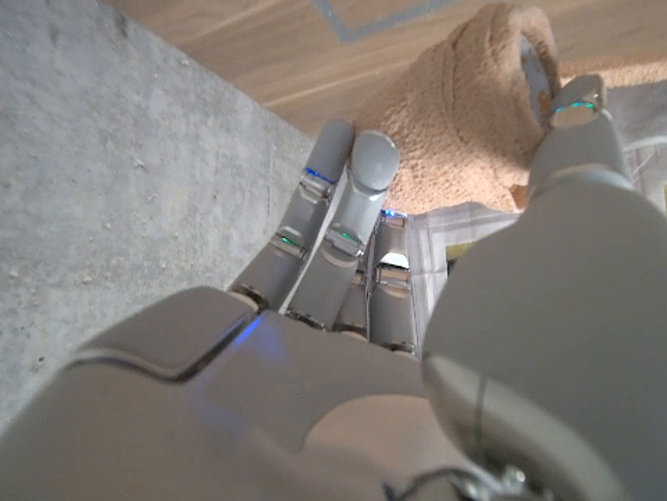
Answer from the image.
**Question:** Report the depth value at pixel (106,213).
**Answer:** It's about 39.3 cm away.

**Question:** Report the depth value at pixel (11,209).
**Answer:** It's about 32.9 cm away.

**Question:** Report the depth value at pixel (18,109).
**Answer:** It's about 33.9 cm away.

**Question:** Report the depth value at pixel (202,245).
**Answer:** It's about 49.4 cm away.

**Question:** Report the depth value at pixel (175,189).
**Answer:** It's about 46.5 cm away.

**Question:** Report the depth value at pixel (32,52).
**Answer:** It's about 35.0 cm away.

